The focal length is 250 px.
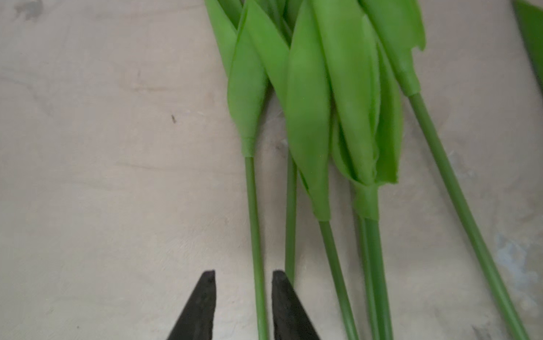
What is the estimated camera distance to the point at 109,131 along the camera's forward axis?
0.138 m

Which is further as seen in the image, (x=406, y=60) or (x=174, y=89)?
(x=174, y=89)

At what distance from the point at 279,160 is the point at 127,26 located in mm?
124

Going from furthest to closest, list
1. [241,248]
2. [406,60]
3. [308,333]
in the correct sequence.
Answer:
1. [241,248]
2. [406,60]
3. [308,333]

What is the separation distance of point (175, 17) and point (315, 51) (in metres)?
0.097

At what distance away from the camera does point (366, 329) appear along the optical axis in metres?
0.129

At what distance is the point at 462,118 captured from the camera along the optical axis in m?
0.132

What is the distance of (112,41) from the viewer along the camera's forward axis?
141mm

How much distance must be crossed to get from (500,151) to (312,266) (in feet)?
0.341

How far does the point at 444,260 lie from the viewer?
0.130m

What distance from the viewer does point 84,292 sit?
0.136 meters

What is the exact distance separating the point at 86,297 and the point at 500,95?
0.240m

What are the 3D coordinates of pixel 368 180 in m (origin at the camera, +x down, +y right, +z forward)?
(0.003, 0.037, 0.103)

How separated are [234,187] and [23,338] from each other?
15.0cm

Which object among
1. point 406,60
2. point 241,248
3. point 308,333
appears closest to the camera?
point 308,333

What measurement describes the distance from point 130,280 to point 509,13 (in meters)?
0.239

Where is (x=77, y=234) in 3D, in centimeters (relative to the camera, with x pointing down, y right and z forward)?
(3.6, -11.5, 13.7)

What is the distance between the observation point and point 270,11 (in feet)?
0.352

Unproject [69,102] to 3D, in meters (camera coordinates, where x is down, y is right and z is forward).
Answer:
(-0.040, -0.129, 0.140)

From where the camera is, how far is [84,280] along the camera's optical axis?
0.136 metres

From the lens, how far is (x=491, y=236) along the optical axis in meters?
0.130

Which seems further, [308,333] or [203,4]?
[203,4]
